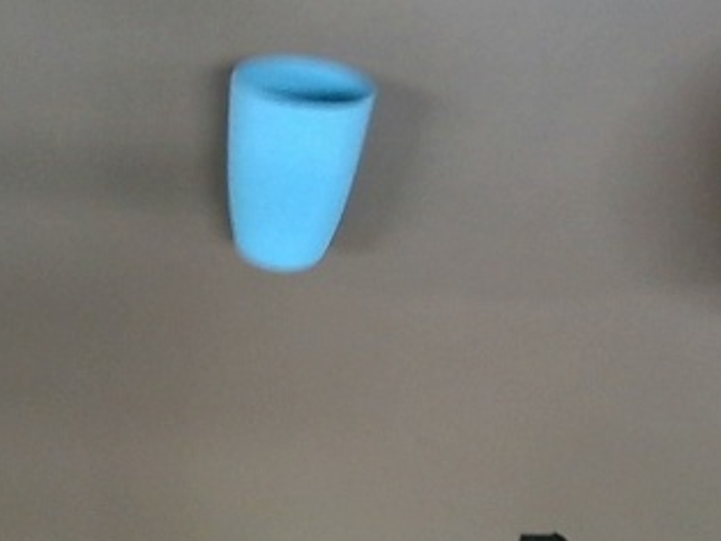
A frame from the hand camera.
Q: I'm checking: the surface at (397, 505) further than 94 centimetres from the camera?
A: No.
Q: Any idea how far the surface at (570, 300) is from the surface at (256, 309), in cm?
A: The distance is about 20.2 centimetres.
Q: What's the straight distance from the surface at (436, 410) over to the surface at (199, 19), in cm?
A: They're about 30.2 centimetres apart.
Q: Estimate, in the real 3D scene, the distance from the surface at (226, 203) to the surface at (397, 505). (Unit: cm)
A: 25.6 centimetres
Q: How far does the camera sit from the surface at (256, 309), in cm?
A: The depth is 58.5 centimetres.
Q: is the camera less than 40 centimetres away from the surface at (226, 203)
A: No.
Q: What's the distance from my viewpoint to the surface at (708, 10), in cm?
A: 50.1 centimetres, roughly.
